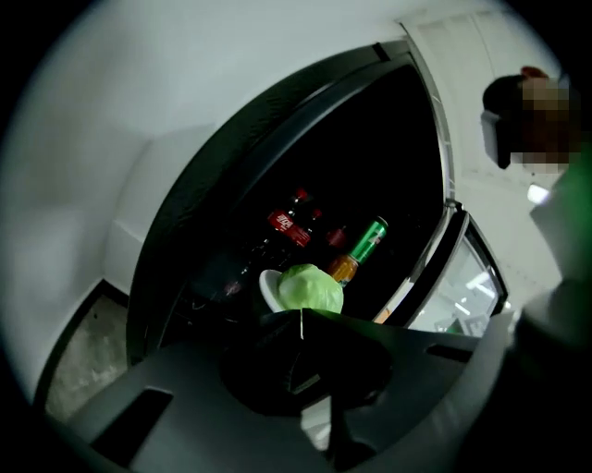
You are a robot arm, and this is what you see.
### Say the depth of point <302, 196>.
A) 43.6 centimetres
B) 108.0 centimetres
C) 68.7 centimetres
D) 27.7 centimetres
D) 27.7 centimetres

### Give me the depth of point <356, 262>.
A) 44.9 centimetres
B) 27.9 centimetres
B) 27.9 centimetres

### Compute the depth of point <345, 259> in camera coordinates.
A) 28.1 centimetres
B) 50.2 centimetres
A) 28.1 centimetres

### From point <276, 214>, how far is point <302, 196>?
A) 6.9 centimetres
B) 3.1 centimetres
A) 6.9 centimetres

### What is the distance between the camera and point <391, 312>?
A) 23.2 centimetres
B) 13.7 centimetres
A) 23.2 centimetres

### Checking: how far is point <391, 312> from point <345, 259>?
A) 8.8 centimetres
B) 25.6 centimetres
C) 5.2 centimetres
D) 15.0 centimetres
D) 15.0 centimetres

### Give the depth of point <276, 214> relative to the camera.
A) 25.6 centimetres
B) 187.5 centimetres
C) 96.6 centimetres
D) 49.8 centimetres
A) 25.6 centimetres

